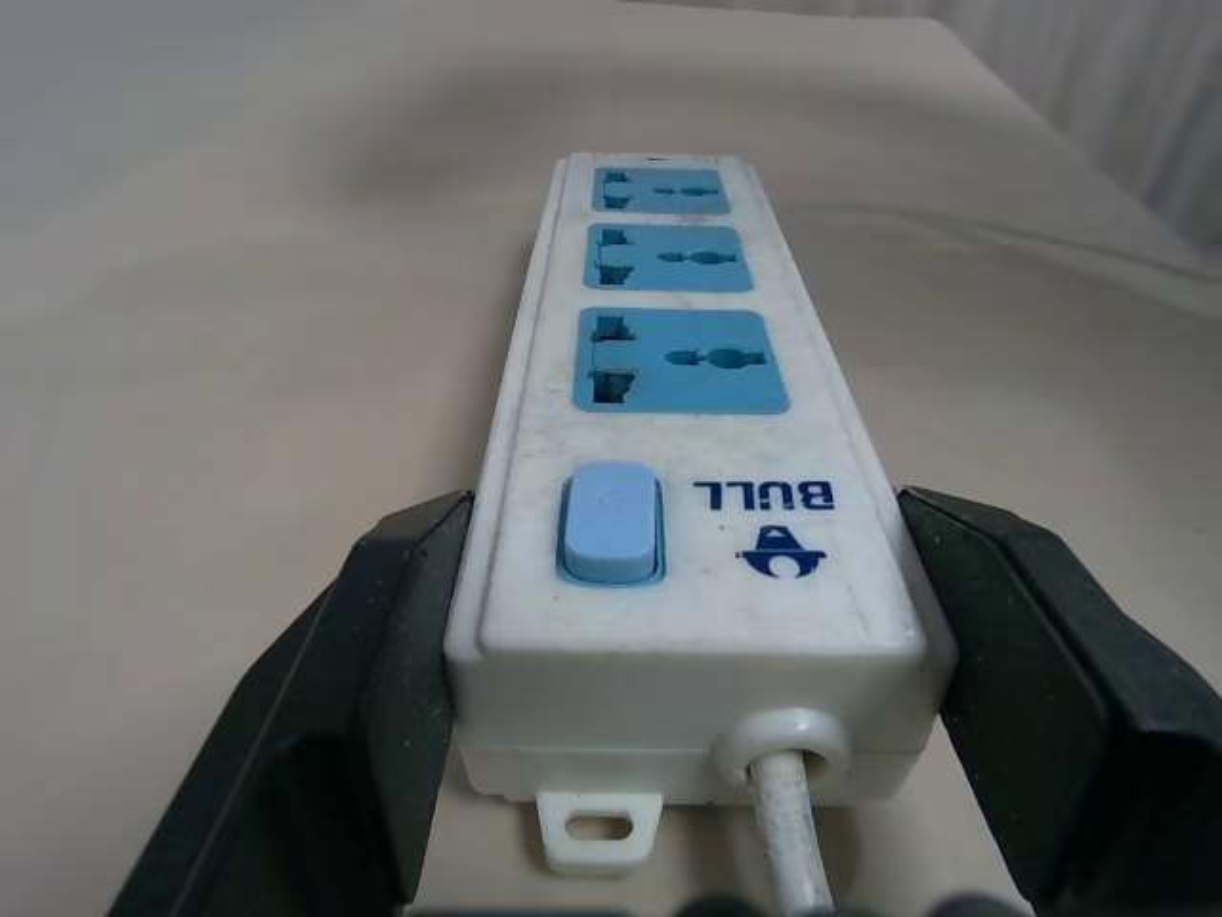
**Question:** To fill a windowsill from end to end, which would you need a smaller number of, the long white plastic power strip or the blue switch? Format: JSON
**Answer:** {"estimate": "the long white plastic power strip"}

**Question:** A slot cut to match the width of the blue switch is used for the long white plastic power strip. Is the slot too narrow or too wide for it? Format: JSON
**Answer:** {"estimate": "too narrow"}

